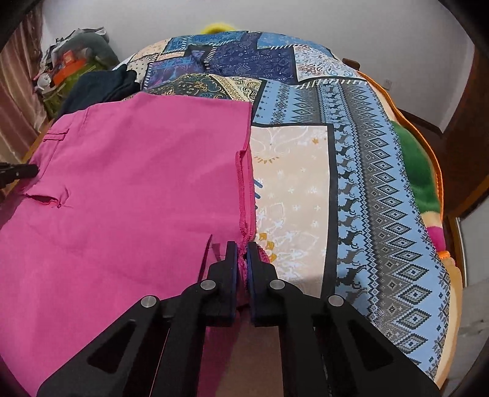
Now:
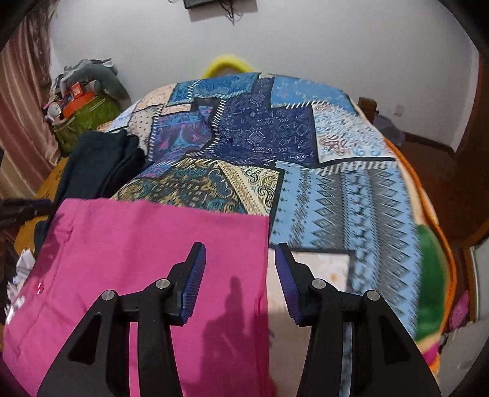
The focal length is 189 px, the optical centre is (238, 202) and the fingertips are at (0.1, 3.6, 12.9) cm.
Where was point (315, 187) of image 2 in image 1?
[294, 92]
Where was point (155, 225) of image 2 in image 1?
[150, 111]
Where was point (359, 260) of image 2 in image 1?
[337, 129]
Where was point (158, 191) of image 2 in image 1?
[155, 92]
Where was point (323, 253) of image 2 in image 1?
[302, 125]
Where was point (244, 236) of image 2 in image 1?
[229, 114]
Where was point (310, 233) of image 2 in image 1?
[290, 117]
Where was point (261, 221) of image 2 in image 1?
[245, 104]
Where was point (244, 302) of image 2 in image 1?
[228, 159]
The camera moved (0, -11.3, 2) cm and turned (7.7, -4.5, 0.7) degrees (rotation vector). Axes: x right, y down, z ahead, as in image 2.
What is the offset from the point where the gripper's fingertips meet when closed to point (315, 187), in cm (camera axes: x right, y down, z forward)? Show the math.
Match in image 1: (294, 92)
Lens distortion: too large to triangulate
Depth by eye ≈ 23.0 cm
Right of the camera ≈ 9.9 cm
Down from the camera ≈ -1.9 cm
From the fingertips = (right, down, depth) - fingertips = (9.9, -1.9, 23.0) - (0.1, 3.6, 12.9) = (9.8, -5.5, 10.1) cm
Between the fingers? no
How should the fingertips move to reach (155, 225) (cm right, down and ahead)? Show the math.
Match in image 1: (150, 111)
Lens distortion: too large to triangulate
Depth by eye ≈ 20.3 cm
Right of the camera ≈ -9.7 cm
Down from the camera ≈ 2.7 cm
From the fingertips = (right, down, depth) - fingertips = (-9.7, 2.7, 20.3) - (0.1, 3.6, 12.9) = (-9.8, -0.9, 7.4) cm
Between the fingers? no
